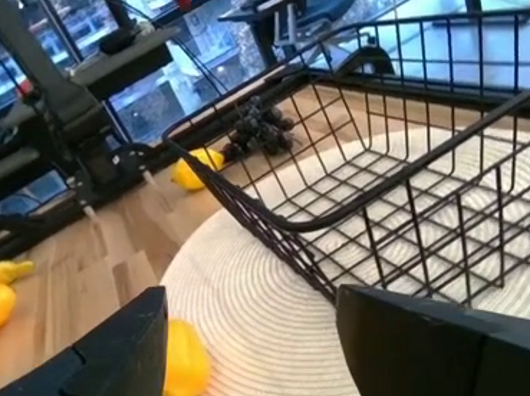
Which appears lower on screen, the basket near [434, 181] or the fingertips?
The fingertips.

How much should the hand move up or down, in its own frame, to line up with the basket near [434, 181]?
5.3 cm down.

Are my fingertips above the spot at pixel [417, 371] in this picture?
Yes.

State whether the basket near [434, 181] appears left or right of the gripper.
Right.

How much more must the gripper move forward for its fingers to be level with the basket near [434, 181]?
29.9 cm.

